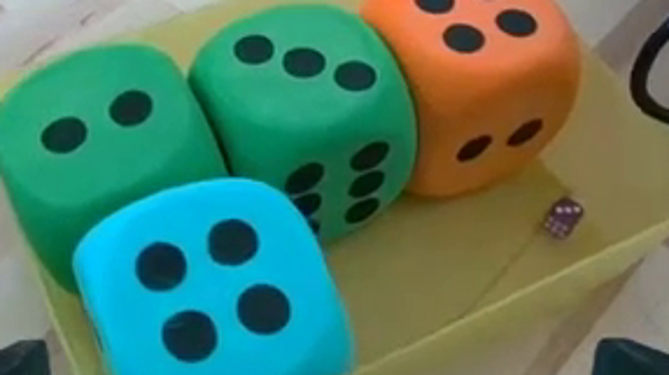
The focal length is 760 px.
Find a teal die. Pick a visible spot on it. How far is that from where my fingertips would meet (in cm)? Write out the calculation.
Where the fingertips would meet: pixel (328, 366), depth ≈ 11.0 cm
Teal die: pixel (208, 308), depth ≈ 24.0 cm
Ahead = object depth − fingertip depth = 24.0 − 11.0 = 13.0 cm
Right of the fingertips ≈ -2.6 cm
Down from the fingertips ≈ 0.4 cm
Distance = √(ahead² + right² + down²) = √(13.0² + (-2.6)² + 0.4²) = 13.3 cm
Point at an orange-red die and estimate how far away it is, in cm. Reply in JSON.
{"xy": [474, 52], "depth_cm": 30.7}
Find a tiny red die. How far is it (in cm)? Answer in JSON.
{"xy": [560, 215], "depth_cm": 34.7}
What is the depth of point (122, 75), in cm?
29.4
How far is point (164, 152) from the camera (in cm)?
27.7
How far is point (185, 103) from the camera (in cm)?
28.8
